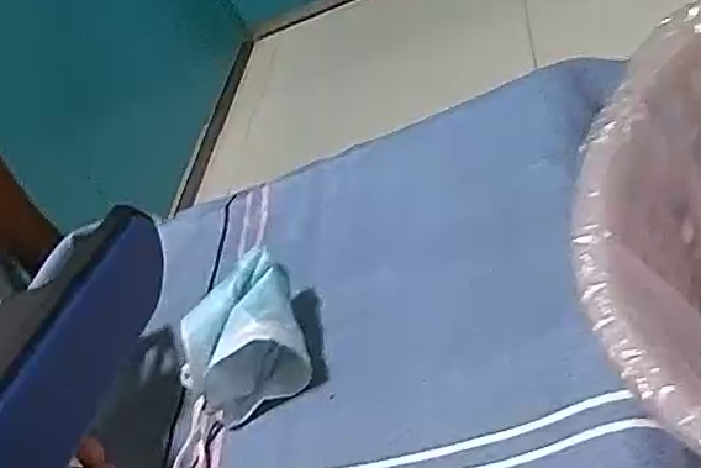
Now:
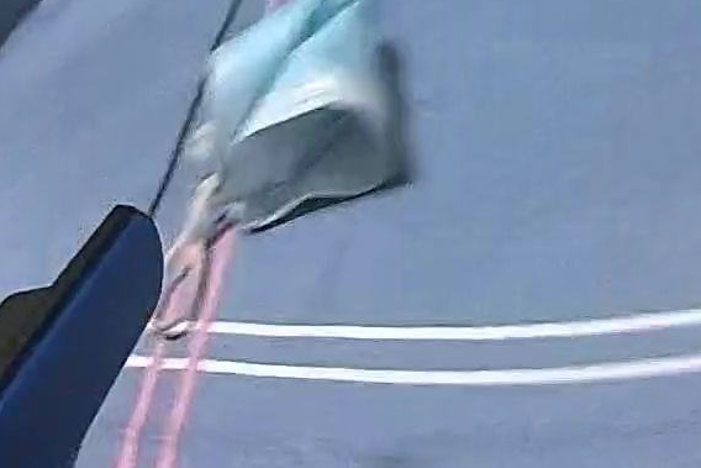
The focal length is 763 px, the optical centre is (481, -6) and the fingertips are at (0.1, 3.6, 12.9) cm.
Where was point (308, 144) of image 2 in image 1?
[259, 366]
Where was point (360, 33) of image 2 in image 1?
[274, 291]
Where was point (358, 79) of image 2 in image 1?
[274, 321]
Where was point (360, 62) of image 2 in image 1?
[275, 309]
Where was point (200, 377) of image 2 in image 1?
out of view
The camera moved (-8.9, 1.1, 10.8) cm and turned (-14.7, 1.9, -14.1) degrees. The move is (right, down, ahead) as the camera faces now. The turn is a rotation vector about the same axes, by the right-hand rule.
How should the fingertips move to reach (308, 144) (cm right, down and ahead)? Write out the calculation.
Same point in image 1: (259, 366)
Lens distortion: too large to triangulate
Depth by eye ≈ 21.9 cm
Right of the camera ≈ -5.2 cm
Down from the camera ≈ 4.5 cm
From the fingertips = (right, down, depth) − fingertips = (-5.2, 4.5, 21.9) − (0.1, 3.6, 12.9) = (-5.3, 0.9, 9.0) cm
Between the fingers? no
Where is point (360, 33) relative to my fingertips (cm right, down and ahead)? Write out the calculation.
Same point in image 1: (274, 291)
Lens distortion: too large to triangulate
Depth by eye ≈ 23.8 cm
Right of the camera = (x − centre x) × depth ÷ focal length = (360 − 481) × 23.8 ÷ 763 = -3.8 cm
Down from the camera = (y − centre y) × depth ÷ focal length = (33 − (-6)) × 23.8 ÷ 763 = 1.2 cm
From the fingertips = (right, down, depth) − fingertips = (-3.8, 1.2, 23.8) − (0.1, 3.6, 12.9) = (-3.9, -2.4, 10.9) cm
Between the fingers? no
